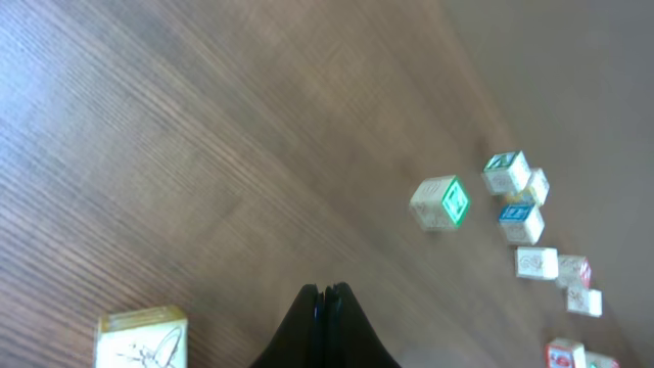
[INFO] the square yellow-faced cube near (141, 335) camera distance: 122mm
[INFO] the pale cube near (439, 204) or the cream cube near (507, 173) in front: the pale cube
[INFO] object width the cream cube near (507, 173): 46mm
